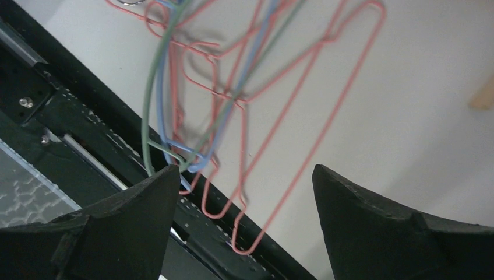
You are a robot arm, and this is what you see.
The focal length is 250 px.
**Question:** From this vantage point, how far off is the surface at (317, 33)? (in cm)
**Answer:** ~33.6 centimetres.

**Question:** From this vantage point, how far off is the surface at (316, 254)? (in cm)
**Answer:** ~38.9 centimetres.

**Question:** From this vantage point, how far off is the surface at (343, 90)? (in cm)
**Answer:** ~34.8 centimetres.

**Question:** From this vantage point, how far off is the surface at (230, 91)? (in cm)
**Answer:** ~34.6 centimetres.

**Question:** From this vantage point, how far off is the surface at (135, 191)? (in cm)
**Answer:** ~9.9 centimetres.

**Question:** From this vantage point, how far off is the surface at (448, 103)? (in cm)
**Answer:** ~35.4 centimetres.

